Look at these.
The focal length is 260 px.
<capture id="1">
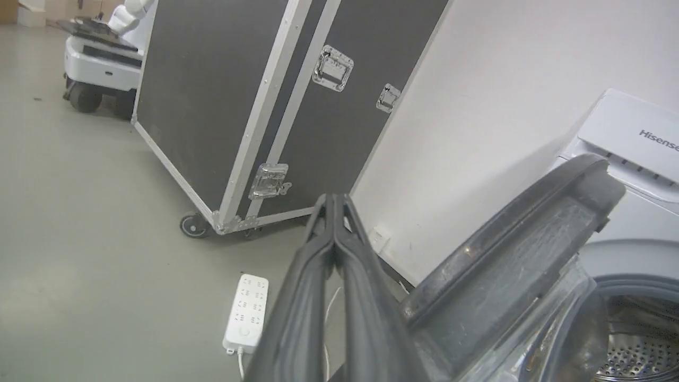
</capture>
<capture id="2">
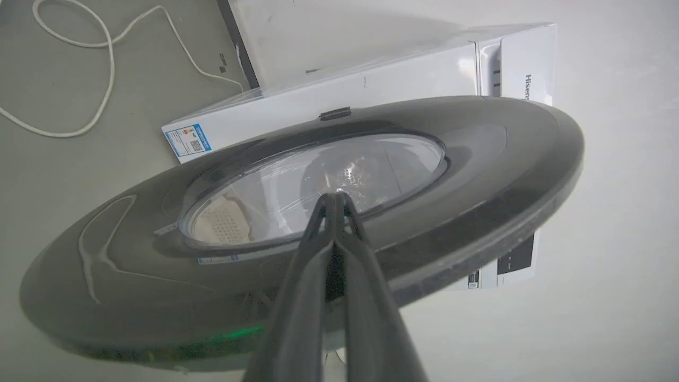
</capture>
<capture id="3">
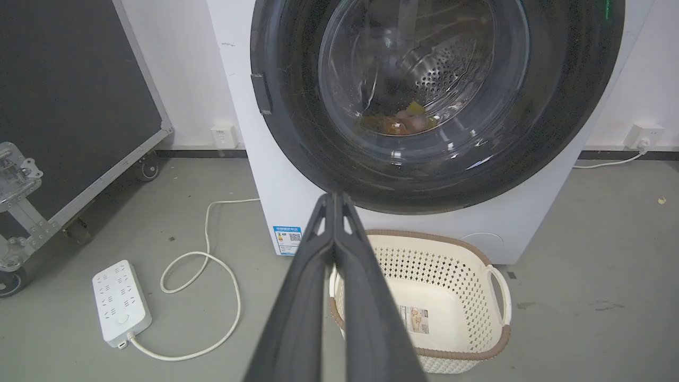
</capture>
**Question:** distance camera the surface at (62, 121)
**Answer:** 68.6cm

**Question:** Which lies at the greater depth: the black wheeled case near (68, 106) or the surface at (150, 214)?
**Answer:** the surface at (150, 214)

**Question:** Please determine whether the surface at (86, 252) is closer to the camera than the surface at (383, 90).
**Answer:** no

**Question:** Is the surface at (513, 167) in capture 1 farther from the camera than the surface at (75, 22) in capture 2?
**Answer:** yes

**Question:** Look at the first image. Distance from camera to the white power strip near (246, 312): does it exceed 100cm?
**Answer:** no

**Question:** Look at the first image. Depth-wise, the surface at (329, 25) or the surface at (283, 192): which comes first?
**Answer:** the surface at (329, 25)

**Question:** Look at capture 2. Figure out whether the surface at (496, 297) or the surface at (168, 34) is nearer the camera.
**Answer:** the surface at (168, 34)

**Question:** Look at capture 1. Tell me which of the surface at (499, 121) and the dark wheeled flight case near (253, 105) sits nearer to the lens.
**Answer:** the dark wheeled flight case near (253, 105)

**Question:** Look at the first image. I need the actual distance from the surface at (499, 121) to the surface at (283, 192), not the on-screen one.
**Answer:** 84.1cm

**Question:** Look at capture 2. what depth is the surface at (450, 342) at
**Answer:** 138.9cm

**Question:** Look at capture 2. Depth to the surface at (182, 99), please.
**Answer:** 71.3cm

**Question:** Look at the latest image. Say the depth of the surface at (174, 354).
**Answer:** 54.5cm

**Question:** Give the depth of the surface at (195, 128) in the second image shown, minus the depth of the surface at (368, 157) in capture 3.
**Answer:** 16.1cm

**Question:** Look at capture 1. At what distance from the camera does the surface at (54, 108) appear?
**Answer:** 137.4cm

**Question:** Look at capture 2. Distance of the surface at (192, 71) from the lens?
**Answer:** 76.1cm

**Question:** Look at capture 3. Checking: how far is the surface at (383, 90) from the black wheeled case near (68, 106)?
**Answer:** 89.0cm

